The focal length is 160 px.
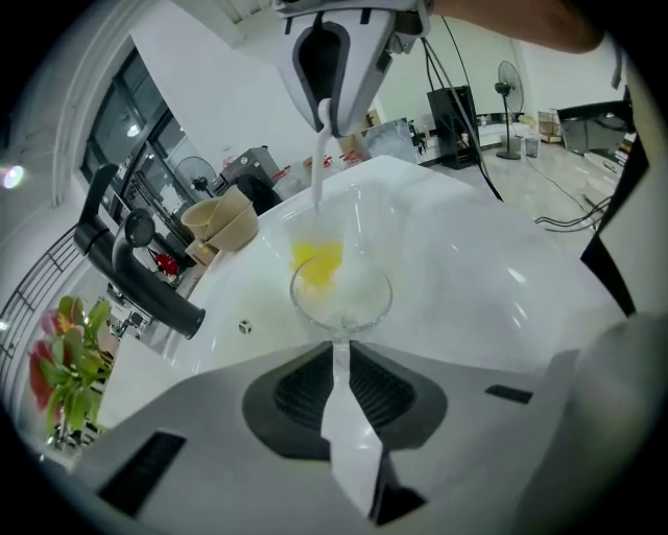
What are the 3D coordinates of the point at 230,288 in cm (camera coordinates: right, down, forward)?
(-14.0, 3.0, 18.2)

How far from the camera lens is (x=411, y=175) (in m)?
0.178

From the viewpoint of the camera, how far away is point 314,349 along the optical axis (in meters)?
0.095

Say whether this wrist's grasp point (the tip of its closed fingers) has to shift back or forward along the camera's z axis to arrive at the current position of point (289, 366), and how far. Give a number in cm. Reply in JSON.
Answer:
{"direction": "back", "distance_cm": 4.1}

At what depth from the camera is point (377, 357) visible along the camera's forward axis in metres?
0.082

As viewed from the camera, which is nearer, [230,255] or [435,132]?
[230,255]

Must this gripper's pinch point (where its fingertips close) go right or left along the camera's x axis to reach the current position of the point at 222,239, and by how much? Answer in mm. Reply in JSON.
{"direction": "left", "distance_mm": 196}

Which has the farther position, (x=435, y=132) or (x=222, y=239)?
(x=435, y=132)

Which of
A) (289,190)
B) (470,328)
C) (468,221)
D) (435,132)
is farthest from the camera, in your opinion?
(435,132)

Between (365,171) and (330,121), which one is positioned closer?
(330,121)

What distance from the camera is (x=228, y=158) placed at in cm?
132.1

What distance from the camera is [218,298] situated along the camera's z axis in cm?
17.5

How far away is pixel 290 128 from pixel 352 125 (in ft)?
7.199

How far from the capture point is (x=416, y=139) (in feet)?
5.564

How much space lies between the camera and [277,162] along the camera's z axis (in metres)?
1.755

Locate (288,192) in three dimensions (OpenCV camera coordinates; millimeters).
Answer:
(-446, -675, 1346)

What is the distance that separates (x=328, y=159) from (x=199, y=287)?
143.6 cm

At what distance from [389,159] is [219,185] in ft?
5.654

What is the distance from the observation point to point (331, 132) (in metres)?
0.101

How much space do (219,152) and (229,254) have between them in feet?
7.719

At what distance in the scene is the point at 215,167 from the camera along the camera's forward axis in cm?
162.8

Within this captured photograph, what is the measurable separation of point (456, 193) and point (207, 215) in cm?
40.2

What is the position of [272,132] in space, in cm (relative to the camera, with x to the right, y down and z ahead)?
(-78.5, -164.3, 151.4)

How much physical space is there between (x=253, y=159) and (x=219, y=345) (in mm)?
1595

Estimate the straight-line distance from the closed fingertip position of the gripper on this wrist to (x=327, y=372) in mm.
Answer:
28

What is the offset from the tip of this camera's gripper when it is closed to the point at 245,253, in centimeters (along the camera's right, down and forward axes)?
(-16.0, -7.4, 13.1)

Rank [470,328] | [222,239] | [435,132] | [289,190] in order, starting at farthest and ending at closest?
[435,132] → [289,190] → [222,239] → [470,328]
